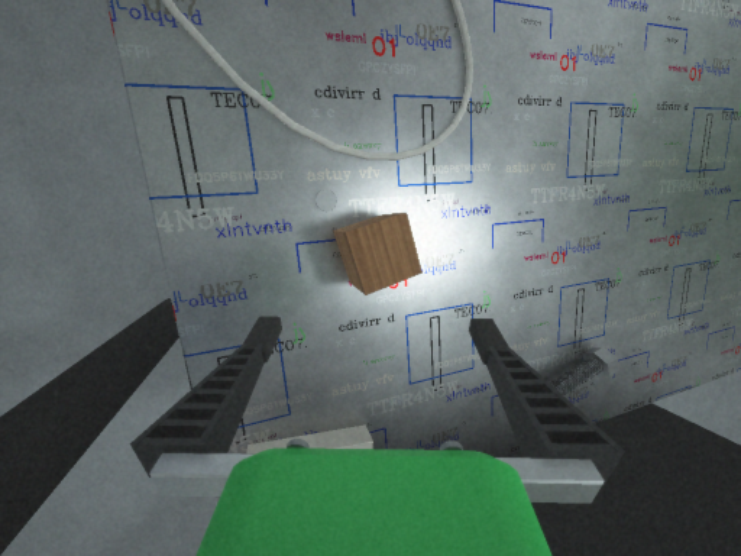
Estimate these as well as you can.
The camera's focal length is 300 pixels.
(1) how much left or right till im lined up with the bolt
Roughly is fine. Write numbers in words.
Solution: twenty-six centimetres to the right
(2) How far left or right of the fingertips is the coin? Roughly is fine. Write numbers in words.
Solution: four centimetres to the left
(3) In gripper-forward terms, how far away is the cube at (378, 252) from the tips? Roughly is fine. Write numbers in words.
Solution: ten centimetres
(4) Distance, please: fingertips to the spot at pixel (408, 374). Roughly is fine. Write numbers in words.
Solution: twenty centimetres
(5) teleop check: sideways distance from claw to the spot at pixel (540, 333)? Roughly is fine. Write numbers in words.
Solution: twenty centimetres to the right
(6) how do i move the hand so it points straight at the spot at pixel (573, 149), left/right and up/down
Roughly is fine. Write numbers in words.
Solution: twenty-two centimetres to the right and five centimetres up
